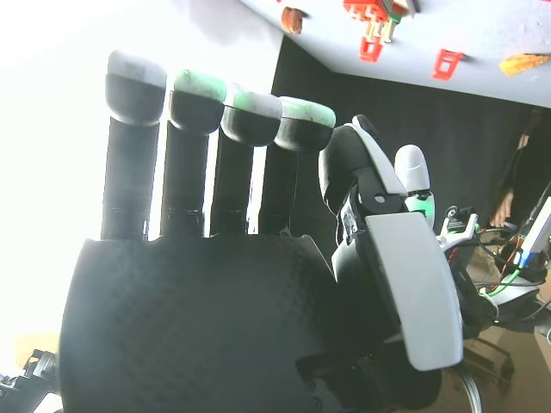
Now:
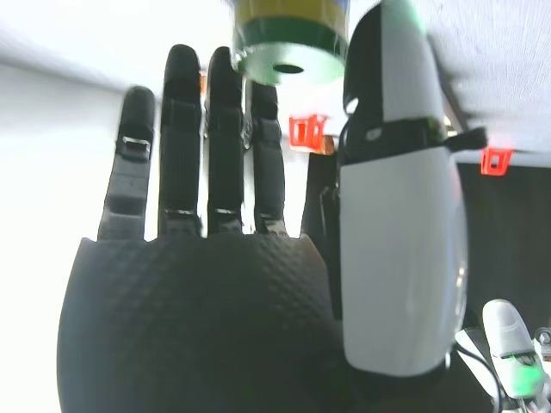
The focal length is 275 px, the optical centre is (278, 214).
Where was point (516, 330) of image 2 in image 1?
[418, 172]
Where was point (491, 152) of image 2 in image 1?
[442, 54]
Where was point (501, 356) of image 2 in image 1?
[404, 191]
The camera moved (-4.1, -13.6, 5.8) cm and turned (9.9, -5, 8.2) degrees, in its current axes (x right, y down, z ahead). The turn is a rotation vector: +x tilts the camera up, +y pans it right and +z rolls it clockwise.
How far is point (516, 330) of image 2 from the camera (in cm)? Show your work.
In image 1: (418, 172)
Lens distortion: too large to triangulate
Depth ≈ 25.2 cm
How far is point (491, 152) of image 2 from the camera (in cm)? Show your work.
In image 1: (442, 54)
Lens distortion: too large to triangulate
Depth ≈ 39.4 cm
